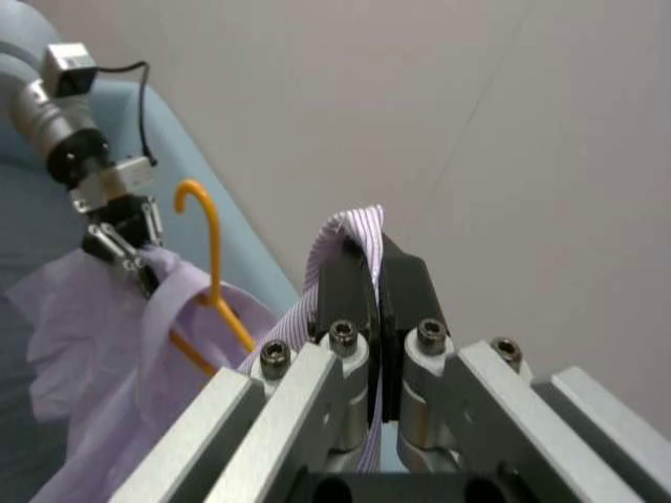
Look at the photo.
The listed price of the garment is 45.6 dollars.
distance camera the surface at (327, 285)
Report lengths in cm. 11.4
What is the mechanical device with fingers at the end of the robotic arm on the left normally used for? It is normally used for grasping and holding objects.
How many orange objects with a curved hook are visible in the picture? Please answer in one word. One
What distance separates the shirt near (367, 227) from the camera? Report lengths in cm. 12.7
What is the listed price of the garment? The listed price of the garment is 45.6 dollars.
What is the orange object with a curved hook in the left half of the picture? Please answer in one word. Hanger
